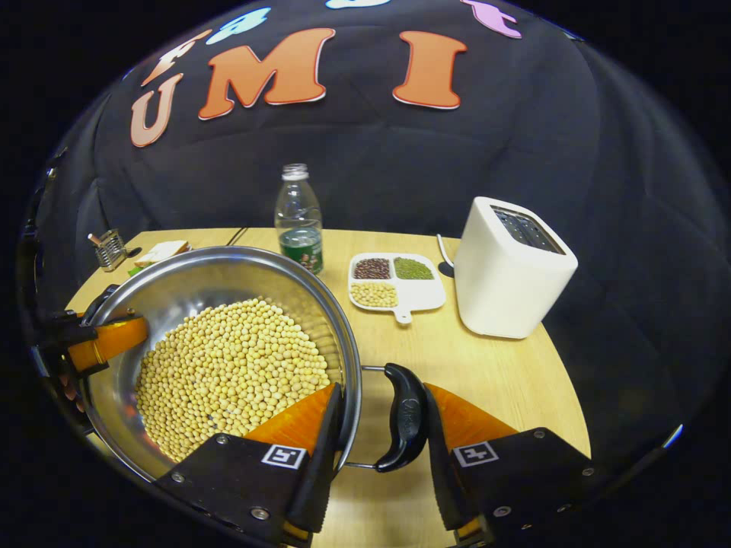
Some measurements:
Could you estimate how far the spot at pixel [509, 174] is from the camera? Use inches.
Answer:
19.8
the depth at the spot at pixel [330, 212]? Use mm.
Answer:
615
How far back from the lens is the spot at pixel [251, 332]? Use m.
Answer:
0.194
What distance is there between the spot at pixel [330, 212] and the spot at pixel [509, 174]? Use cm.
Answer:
46.3
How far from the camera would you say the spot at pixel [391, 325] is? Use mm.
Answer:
312
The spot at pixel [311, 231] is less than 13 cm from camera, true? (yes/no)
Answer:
no
